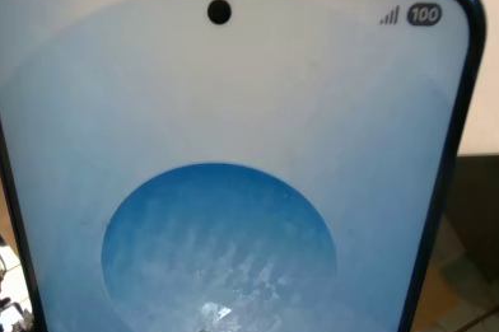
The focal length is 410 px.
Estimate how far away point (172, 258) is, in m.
0.078
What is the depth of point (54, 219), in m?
0.076
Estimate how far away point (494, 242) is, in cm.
96.0
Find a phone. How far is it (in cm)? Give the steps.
Position in the image: (227, 120)
Opposite edges: (12, 213), (439, 213)
Apparent size = 439 - 12 = 427 px
True size: about 7.7 cm
Depth = focal length * true size / apparent size = 410 * 7.7 / 427 = 7.4 cm
